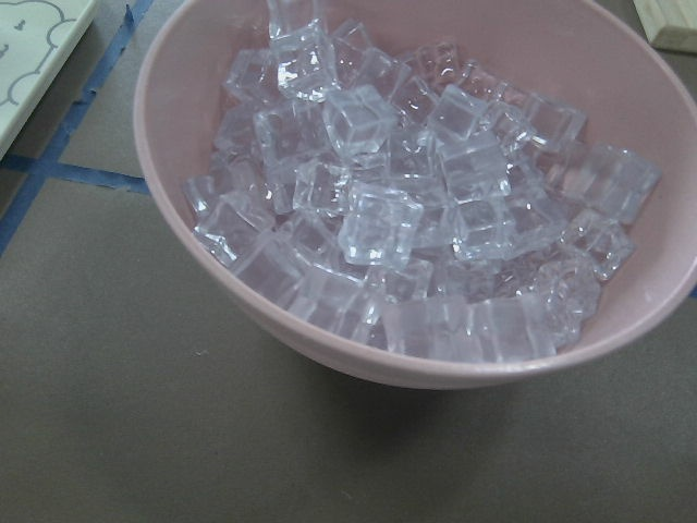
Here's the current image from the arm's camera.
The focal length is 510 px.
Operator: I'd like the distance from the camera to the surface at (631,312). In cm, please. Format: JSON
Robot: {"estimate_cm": 16.5}
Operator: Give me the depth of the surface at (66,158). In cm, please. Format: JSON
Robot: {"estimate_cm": 26.8}
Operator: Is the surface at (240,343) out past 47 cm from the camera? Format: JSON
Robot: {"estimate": false}
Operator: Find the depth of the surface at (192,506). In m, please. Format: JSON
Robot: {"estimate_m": 0.194}
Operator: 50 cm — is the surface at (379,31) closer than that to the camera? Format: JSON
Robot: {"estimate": true}
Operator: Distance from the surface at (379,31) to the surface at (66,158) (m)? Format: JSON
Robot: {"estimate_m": 0.175}
